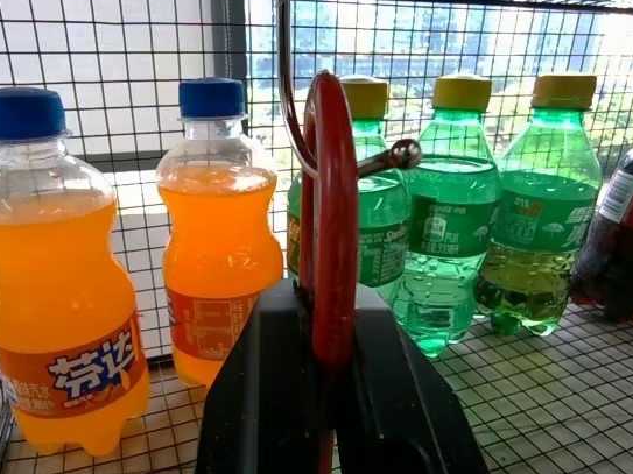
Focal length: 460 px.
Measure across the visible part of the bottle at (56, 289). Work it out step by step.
Actual span ~ 16.1 cm
Edge pixels: (7, 88), (97, 454)
Span in pixels = sqrt((97 - 7)**2 + (454 - 88)**2) = 377 px
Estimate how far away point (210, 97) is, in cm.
20.2
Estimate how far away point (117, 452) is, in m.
0.220
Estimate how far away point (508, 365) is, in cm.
28.3
